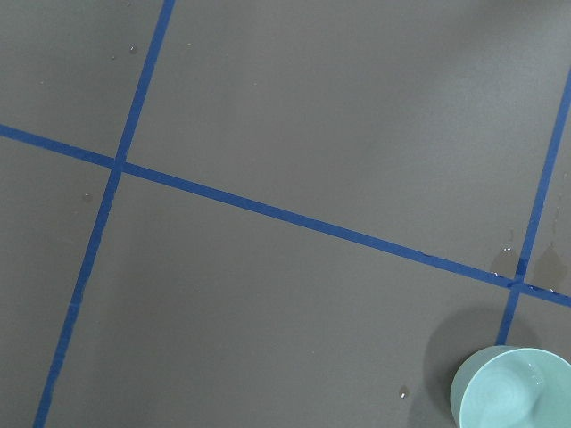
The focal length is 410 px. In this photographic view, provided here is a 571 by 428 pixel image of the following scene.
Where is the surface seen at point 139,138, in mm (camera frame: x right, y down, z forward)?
(-138, -73, 392)

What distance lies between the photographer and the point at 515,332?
0.406 metres

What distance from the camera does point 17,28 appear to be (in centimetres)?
38.7

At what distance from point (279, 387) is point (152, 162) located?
0.247 m

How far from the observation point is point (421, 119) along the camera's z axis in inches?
15.82

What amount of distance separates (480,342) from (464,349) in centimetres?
1.7

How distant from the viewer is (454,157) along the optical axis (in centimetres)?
40.3

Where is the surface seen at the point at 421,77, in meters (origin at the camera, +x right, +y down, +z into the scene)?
(0.132, -0.135, 0.402)

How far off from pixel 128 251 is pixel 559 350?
432 millimetres

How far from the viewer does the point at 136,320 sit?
15.43 inches

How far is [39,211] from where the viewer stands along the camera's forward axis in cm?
38.8

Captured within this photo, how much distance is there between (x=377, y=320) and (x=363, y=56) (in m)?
0.256

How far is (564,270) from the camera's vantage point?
407 mm

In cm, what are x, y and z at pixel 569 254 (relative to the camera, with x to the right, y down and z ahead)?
(28.1, 3.8, 40.8)

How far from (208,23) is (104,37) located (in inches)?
3.87

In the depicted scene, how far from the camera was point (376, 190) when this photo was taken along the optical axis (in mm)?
400

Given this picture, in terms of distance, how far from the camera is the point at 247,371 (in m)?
0.396

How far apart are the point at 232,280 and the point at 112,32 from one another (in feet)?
0.855
